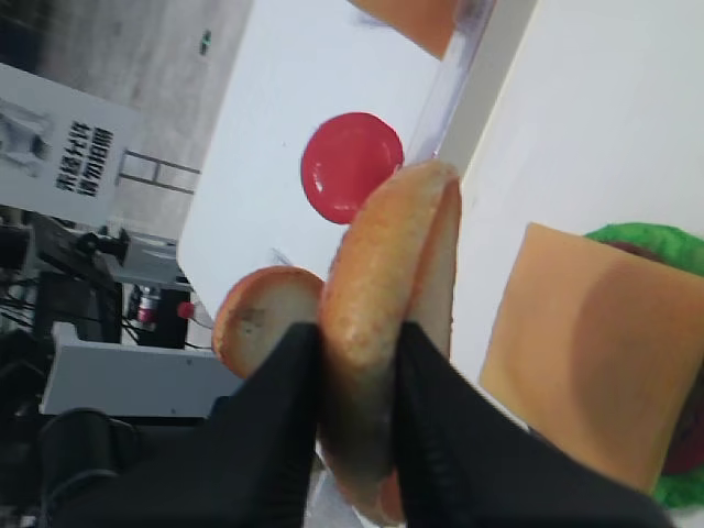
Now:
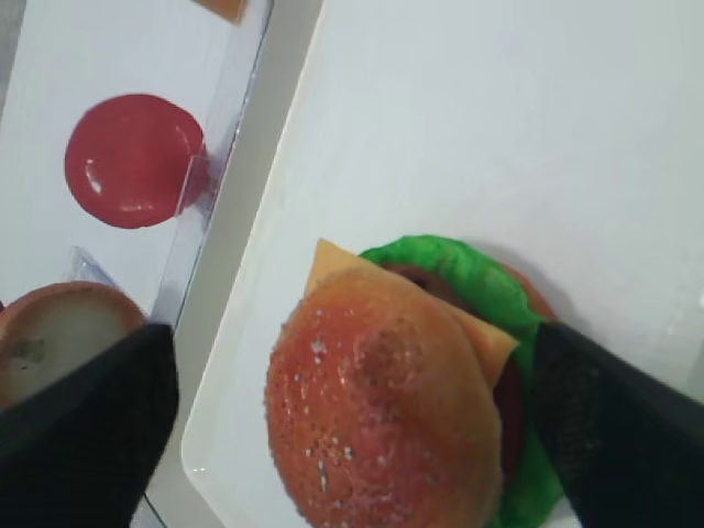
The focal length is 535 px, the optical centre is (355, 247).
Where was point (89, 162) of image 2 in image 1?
[317, 165]
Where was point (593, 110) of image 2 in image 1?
out of view
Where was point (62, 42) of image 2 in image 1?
[270, 81]
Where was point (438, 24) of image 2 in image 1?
[641, 44]
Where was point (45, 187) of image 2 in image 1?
[246, 200]
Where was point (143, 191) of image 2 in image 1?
[352, 193]
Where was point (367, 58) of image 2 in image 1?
[567, 76]
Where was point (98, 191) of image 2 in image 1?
[320, 190]
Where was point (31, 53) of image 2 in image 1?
[241, 91]
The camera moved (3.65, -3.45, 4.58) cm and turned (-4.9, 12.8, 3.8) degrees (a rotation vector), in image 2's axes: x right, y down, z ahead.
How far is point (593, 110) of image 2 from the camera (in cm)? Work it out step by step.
Match in image 1: out of view, so can't triangulate
Depth by eye ≈ 19.8 cm
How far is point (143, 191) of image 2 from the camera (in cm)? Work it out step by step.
Match in image 1: (352, 193)
Lens distortion: small
With the camera's turn undone = (352, 193) rotated by (4.9, -12.8, -3.8) degrees = (224, 148)
Parallax in x = 224 - 143 = 81 px
Pixels from centre = 224 - 355 = -131 px
Depth = (focal length · move right - pixels from centre · move ahead) / parallax = (535 · 3.65 - (-131) · 4.58) / 81 = (1952.75 - (-599.98)) / 81 = 2552.73 / 81 = 31.5 cm
